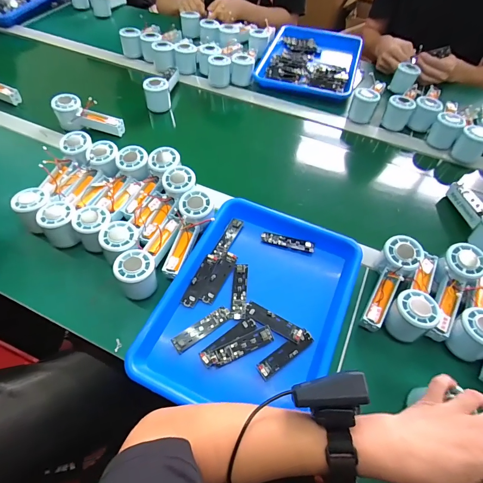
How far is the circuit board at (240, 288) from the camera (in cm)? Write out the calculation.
Edge pixels: (240, 264), (238, 319)
Physical size ≈ 8.7 cm
Apparent size = √((240 − 238)² + (319 − 264)²) = 55 px
Focal length ≈ 320 px
Distance from the camera = focal length × physical size ÷ apparent size = 320 × 8.7 ÷ 55 = 50.6 cm
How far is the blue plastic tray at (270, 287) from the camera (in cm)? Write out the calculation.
Edge pixels: (251, 201), (175, 403)
Physical size ≈ 33.3 cm
Apparent size = √((251 − 175)² + (403 − 201)²) = 216 px
Distance from the camera = focal length × physical size ÷ apparent size = 320 × 33.3 ÷ 216 = 49.3 cm
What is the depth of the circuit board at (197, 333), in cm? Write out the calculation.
Edge pixels: (174, 347), (229, 309)
Physical size ≈ 9.8 cm
Apparent size = √((229 − 174)² + (347 − 309)²) = 67 px
Distance from the camera = focal length × physical size ÷ apparent size = 320 × 9.8 ÷ 67 = 46.8 cm
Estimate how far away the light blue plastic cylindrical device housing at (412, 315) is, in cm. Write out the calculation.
Edge pixels: (428, 294), (395, 339)
Physical size ≈ 8.1 cm
Apparent size = √((428 − 395)² + (339 − 294)²) = 56 px
Distance from the camera = focal length × physical size ÷ apparent size = 320 × 8.1 ÷ 56 = 46.3 cm
